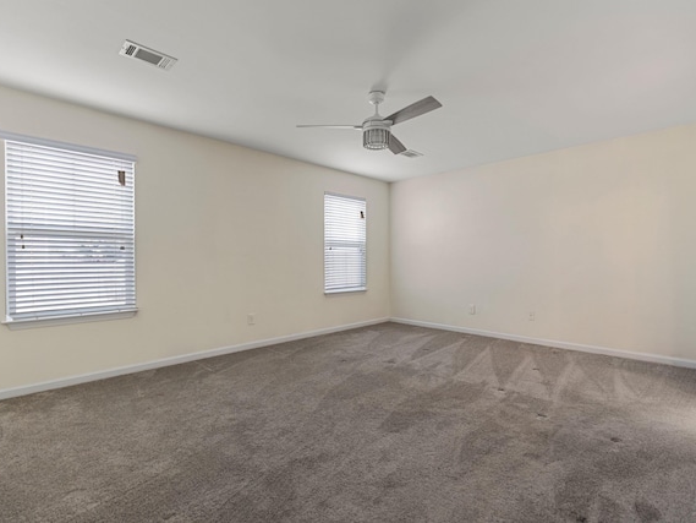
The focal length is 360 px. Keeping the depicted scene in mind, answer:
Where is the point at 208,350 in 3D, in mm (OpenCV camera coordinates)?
(-1659, 1064, 4301)

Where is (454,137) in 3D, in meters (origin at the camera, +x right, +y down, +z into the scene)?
(1.25, -1.45, 4.18)

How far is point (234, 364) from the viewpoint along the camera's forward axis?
402 cm

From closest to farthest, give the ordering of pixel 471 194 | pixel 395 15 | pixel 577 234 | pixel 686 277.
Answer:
pixel 395 15 < pixel 686 277 < pixel 577 234 < pixel 471 194

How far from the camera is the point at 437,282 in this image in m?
5.96

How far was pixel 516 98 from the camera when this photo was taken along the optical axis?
3.15 metres

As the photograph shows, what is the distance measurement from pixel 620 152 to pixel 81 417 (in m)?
5.95

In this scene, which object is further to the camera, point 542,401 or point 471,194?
point 471,194

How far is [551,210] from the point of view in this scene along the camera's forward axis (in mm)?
4738

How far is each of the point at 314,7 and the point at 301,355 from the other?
347 cm

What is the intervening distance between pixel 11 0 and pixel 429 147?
3849 millimetres

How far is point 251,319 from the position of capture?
470cm

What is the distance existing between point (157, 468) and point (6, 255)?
2.42 m

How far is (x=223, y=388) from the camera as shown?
10.8 ft

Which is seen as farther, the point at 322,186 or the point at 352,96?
the point at 322,186

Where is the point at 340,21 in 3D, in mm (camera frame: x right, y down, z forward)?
(-43, -1456, 2177)

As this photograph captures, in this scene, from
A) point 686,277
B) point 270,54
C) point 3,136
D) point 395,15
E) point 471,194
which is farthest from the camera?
point 471,194

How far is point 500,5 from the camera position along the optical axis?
2006 millimetres

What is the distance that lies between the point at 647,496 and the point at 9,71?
497cm

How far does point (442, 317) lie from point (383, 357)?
1.97 m

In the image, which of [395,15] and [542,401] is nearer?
[395,15]

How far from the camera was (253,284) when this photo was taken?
473 centimetres

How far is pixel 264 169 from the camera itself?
4.84 meters
